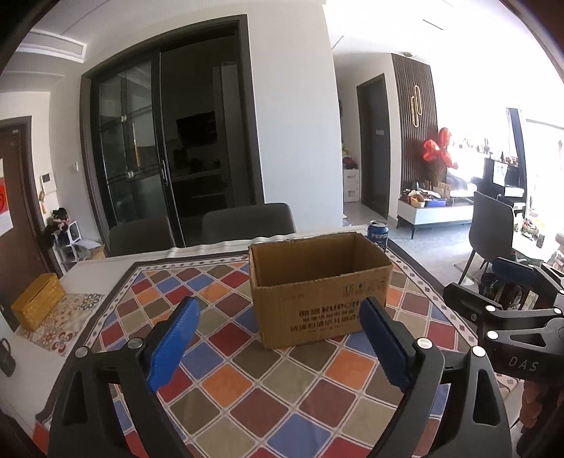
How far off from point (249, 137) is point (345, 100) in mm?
3054

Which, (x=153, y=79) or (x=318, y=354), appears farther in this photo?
(x=153, y=79)

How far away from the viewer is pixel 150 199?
5.127ft

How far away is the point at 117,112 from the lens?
1.191m

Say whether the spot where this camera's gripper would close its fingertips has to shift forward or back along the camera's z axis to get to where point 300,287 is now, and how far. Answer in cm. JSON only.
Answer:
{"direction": "forward", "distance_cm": 17.3}

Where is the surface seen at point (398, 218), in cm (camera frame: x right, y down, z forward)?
(151.7, -27.1, 245.4)

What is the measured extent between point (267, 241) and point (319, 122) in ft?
3.411

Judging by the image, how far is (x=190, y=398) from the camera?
10.39 inches

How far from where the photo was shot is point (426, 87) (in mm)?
1763

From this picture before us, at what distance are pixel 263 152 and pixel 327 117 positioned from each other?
20.65 inches

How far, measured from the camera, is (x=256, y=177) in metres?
1.456

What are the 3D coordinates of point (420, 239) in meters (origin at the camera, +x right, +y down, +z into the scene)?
(1.673, -0.002, 2.181)

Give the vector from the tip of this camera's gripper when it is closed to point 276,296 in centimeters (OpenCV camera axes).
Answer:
(-0.4, 4.7, 17.6)

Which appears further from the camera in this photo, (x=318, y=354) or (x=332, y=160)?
(x=332, y=160)

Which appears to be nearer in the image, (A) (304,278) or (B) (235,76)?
(A) (304,278)

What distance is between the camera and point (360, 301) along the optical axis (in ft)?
1.096

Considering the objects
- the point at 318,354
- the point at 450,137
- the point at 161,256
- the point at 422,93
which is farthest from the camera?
the point at 450,137

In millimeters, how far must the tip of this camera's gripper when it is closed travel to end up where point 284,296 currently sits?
184

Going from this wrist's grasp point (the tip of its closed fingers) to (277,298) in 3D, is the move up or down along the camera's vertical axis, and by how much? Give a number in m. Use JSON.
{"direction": "down", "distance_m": 0.051}

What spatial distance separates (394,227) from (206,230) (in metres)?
2.479

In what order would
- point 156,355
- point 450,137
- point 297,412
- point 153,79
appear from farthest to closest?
point 450,137 → point 153,79 → point 297,412 → point 156,355

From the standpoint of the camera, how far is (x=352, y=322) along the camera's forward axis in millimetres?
355

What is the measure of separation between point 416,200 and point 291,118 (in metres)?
1.683

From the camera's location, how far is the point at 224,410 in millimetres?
250

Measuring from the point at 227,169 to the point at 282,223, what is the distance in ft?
3.367

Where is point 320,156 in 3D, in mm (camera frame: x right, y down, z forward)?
(293, -593, 1446)

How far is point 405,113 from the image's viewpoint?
194.1 centimetres
